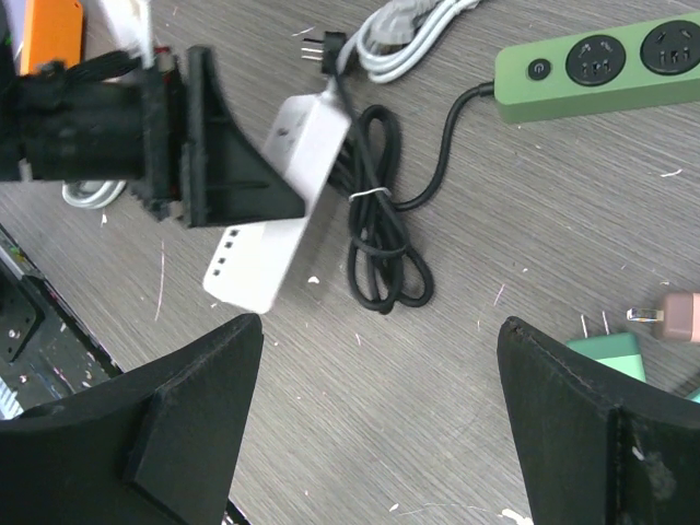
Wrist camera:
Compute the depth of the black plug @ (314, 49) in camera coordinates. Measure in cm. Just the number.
44.2
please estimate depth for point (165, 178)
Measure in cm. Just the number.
26.9
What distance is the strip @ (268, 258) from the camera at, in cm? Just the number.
33.3
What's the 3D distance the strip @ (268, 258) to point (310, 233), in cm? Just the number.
8.3
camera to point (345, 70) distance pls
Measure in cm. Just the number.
41.9
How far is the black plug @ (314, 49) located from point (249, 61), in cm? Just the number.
7.6
